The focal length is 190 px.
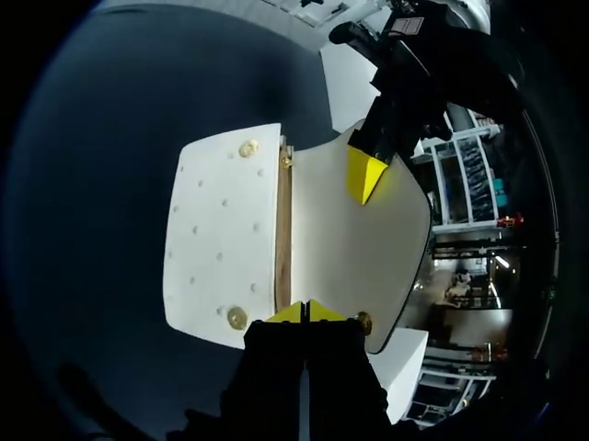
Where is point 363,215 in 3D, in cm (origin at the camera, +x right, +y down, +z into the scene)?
(4.5, -1.0, 14.5)

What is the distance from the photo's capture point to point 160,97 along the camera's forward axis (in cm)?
17.9

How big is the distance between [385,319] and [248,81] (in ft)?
1.35

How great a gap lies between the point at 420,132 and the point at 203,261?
213 millimetres

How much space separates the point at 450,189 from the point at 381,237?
278.5 centimetres

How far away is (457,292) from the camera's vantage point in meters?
2.60

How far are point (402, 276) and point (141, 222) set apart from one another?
0.27 metres

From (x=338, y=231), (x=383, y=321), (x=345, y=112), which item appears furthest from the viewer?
(x=345, y=112)

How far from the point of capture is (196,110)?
0.22 m

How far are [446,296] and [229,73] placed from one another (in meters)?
4.04

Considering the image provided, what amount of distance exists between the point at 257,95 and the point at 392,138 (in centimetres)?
29.5

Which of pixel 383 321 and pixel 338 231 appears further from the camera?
pixel 338 231

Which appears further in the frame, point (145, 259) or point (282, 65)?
point (282, 65)

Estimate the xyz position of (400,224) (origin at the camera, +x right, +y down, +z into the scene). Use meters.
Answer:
(0.064, -0.003, 0.119)

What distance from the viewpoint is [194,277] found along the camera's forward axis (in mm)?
156

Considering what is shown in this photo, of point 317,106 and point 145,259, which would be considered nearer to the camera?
point 145,259

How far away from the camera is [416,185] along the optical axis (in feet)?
0.37

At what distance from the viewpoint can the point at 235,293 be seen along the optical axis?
0.14m

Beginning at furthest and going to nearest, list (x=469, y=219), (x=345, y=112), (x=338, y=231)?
1. (x=469, y=219)
2. (x=345, y=112)
3. (x=338, y=231)

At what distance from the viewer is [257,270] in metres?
0.14

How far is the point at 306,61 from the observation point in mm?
401

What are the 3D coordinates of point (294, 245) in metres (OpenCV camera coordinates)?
(-0.010, 0.017, 0.187)

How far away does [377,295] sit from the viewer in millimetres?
124
